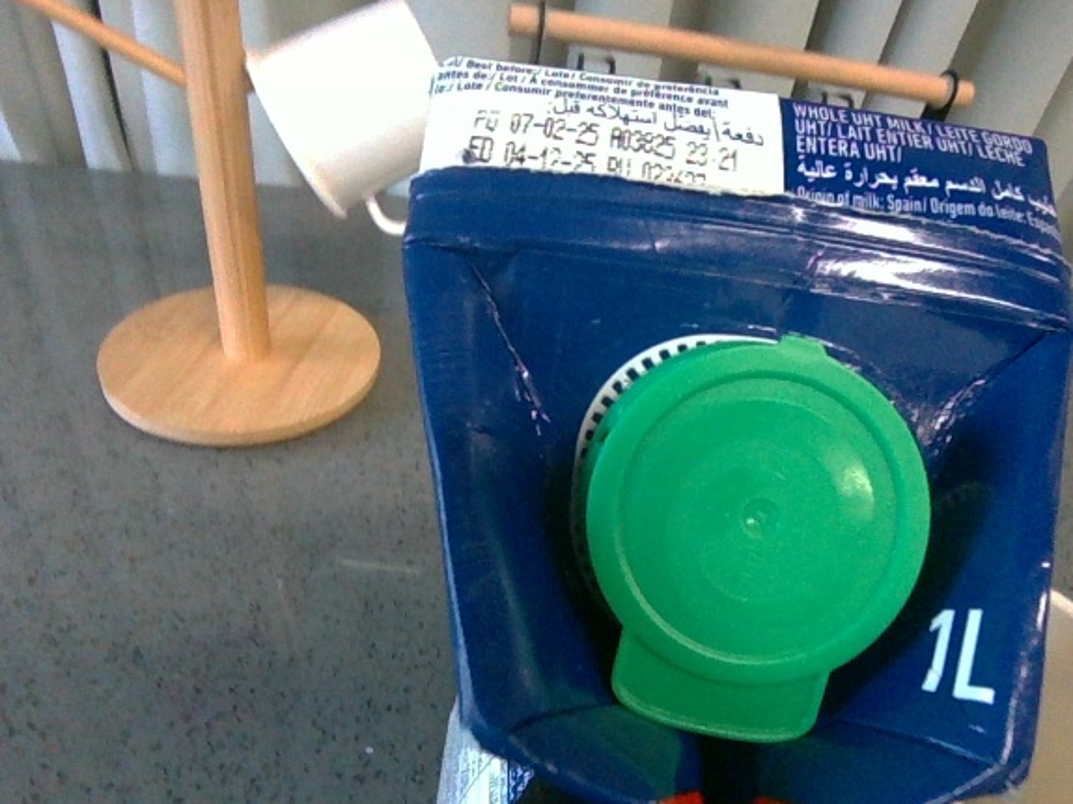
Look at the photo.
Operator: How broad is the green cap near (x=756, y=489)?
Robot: Approx. 32 millimetres
